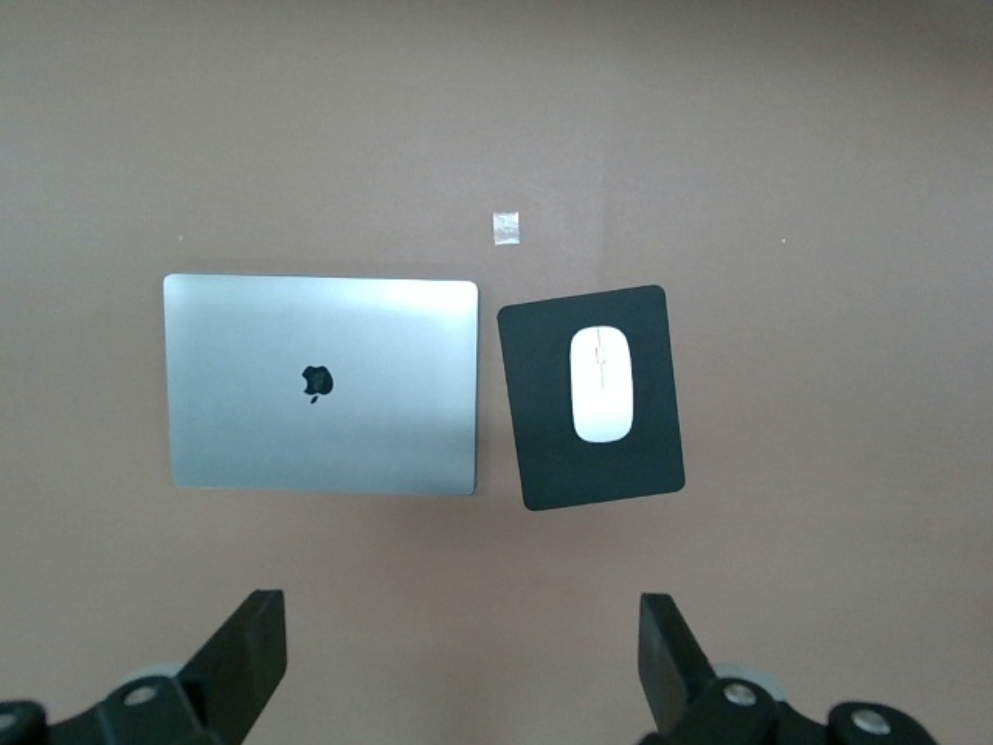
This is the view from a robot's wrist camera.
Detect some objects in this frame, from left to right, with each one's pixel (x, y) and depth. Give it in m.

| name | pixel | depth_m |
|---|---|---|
| silver laptop | [275, 382] | 0.585 |
| small silver square sticker | [506, 232] | 0.574 |
| black mouse pad | [559, 469] | 0.601 |
| white computer mouse | [599, 357] | 0.586 |

